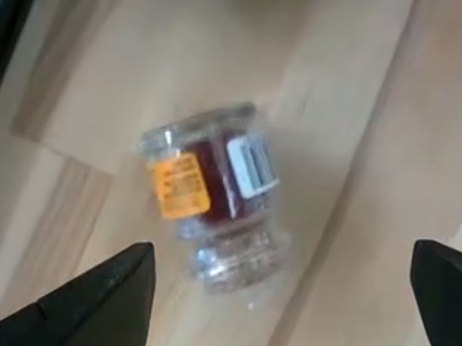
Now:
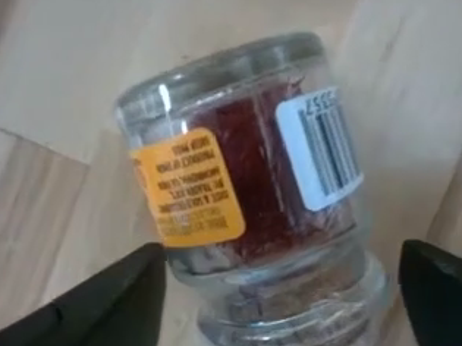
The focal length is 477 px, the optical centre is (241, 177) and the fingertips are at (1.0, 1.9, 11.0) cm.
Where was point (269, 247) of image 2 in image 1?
[222, 217]
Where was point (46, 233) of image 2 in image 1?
[84, 220]
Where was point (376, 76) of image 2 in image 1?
[296, 121]
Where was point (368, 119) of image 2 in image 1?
[291, 148]
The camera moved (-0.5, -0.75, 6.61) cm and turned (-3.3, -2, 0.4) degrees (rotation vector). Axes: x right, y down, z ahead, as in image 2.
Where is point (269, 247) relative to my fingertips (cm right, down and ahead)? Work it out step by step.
Same point in image 1: (222, 217)
Lens distortion: small
Without the rotation = (222, 217) rotated by (3.3, 2, -0.4) degrees = (239, 189)
Parallax in y = 189 - 247 = -58 px
Pixels from centre = 189 - 177 = 12 px
Depth = (focal length * move down - pixels from centre * move ahead) / parallax = (477 * (-0.75) - 12 * 6.61) / (-58) = (-357.75 - 79.32) / (-58) = -437.07 / (-58) = 7.5 cm
Right of the camera = (x - centre x) * depth / focal length = (269 - 241) * 7.5 / 477 = 0.4 cm
Down from the camera = (y - centre y) * depth / focal length = (247 - 177) * 7.5 / 477 = 1.1 cm
From the fingertips = (right, down, depth) - fingertips = (0.4, 1.1, 7.5) - (1.0, 1.9, 11.0) = (-0.6, -0.8, -3.5) cm
If I closed now, would that point be between the fingertips? no
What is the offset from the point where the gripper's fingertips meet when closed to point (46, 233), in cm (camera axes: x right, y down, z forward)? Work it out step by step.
Same point in image 1: (84, 220)
Lens distortion: small
Without the rotation = (84, 220) rotated by (3.3, 2, -0.4) degrees = (103, 193)
Parallax in x = 103 - 46 = 57 px
Pixels from centre = 103 - 241 = -138 px
Depth = (focal length * move right - pixels from centre * move ahead) / parallax = (477 * (-0.5) - (-138) * 6.61) / 57 = (-238.5 - (-912.18)) / 57 = 673.68 / 57 = 11.8 cm
Right of the camera = (x - centre x) * depth / focal length = (46 - 241) * 11.8 / 477 = -4.8 cm
Down from the camera = (y - centre y) * depth / focal length = (233 - 177) * 11.8 / 477 = 1.4 cm
From the fingertips = (right, down, depth) - fingertips = (-4.8, 1.4, 11.8) - (1.0, 1.9, 11.0) = (-5.8, -0.5, 0.8) cm
If I closed now, would that point be between the fingertips? no
